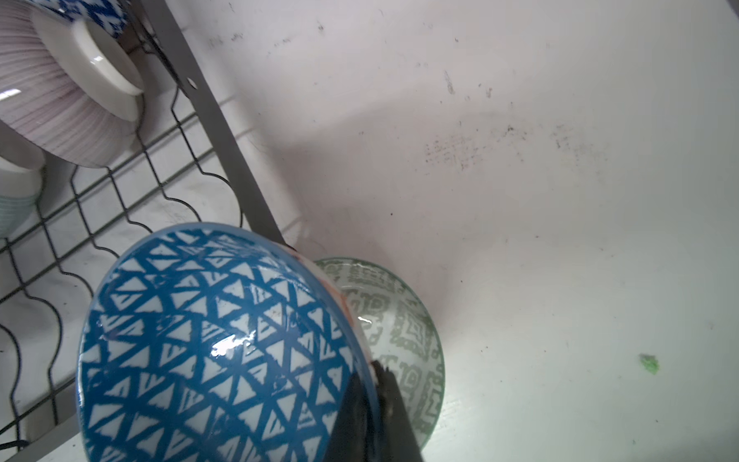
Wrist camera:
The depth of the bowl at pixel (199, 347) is 0.127 metres.
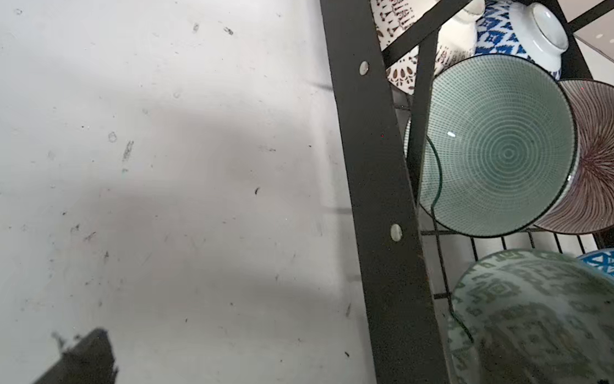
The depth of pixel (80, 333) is 0.173 metres.
